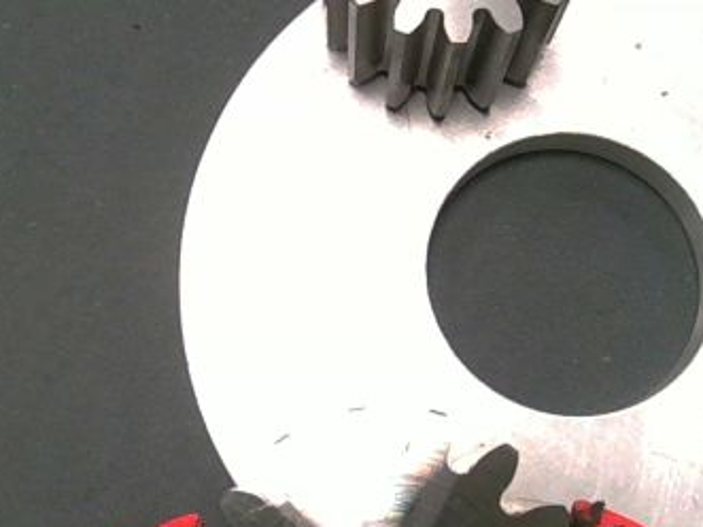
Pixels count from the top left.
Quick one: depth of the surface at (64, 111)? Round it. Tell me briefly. It's about 16 centimeters away.
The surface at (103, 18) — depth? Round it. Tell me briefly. The depth is 16 centimeters.
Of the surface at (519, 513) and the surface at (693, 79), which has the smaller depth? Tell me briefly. The surface at (519, 513) is nearer the lens.
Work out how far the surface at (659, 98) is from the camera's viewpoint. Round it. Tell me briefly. Around 15 centimeters.
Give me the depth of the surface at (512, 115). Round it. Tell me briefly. Roughly 15 centimeters from the viewpoint.
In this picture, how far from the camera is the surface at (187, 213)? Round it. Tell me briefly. Approximately 15 centimeters.
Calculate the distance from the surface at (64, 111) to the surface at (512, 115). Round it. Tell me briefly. Best guess: 9 centimeters.
